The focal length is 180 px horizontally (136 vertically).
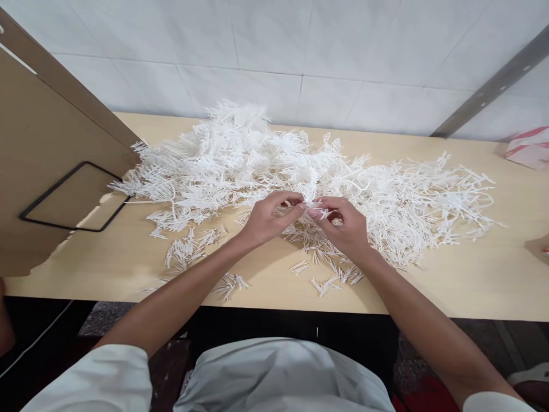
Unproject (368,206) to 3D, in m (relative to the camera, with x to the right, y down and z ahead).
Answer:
(0.203, 0.001, 0.374)

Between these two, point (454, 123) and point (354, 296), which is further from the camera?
point (454, 123)

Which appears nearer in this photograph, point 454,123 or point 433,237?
point 433,237

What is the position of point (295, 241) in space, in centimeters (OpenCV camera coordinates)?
(4.2, 9.0, 34.8)

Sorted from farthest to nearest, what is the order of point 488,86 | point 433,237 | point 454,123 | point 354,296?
point 454,123 → point 488,86 → point 433,237 → point 354,296

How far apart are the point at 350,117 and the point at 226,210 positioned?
49.9 cm

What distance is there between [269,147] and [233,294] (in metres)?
0.359

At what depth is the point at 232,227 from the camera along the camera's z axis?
37.0cm

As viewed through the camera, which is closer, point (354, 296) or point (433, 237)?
point (354, 296)

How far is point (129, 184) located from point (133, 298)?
10.92 inches

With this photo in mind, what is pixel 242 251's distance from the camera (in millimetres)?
266

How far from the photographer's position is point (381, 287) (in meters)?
0.258

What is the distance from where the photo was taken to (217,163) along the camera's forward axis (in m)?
0.329

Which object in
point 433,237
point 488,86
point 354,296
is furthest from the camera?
point 488,86

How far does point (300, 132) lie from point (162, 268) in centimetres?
43.1

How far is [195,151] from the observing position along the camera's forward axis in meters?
0.363

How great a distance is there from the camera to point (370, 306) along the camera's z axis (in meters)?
0.291

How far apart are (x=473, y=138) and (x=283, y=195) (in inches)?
27.77

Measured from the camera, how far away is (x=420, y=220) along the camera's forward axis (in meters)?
0.361

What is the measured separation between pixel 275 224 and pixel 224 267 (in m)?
0.112

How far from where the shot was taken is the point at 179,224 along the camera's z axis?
0.360m

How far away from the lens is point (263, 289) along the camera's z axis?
0.306m

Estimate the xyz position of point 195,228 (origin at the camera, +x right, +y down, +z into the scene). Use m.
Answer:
(-0.153, 0.058, 0.371)
